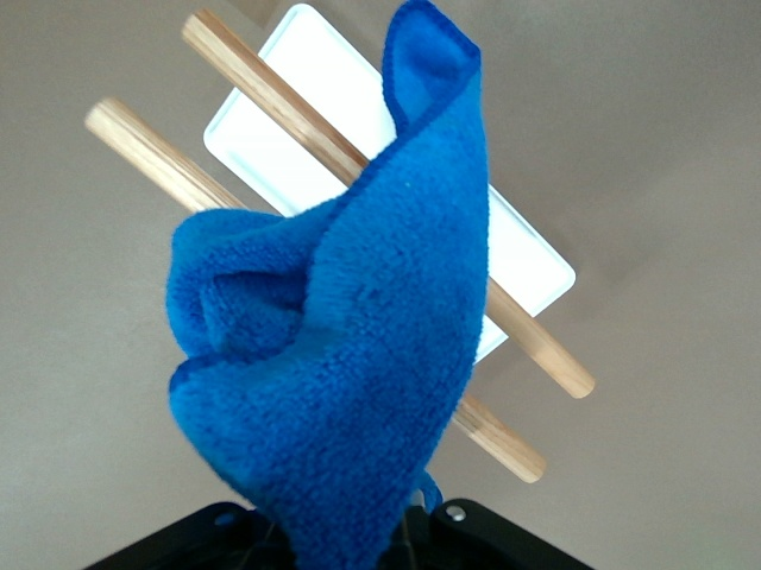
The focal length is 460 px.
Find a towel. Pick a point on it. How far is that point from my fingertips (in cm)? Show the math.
Where the fingertips would meet: at (355, 464), depth: about 16.4 cm
Towel: at (326, 323), depth: about 9.4 cm
Ahead = object depth - fingertip depth = 9.4 - 16.4 = -7.0 cm
Right of the fingertips: about -0.1 cm
Down from the fingertips: about -5.5 cm
Distance = sqrt(ahead^2 + right^2 + down^2) = sqrt((-7.0)^2 + (-0.1)^2 + (-5.5)^2) = 8.9 cm
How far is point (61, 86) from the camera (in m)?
0.289
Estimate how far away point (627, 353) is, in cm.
33.5
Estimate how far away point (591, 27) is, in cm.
25.3
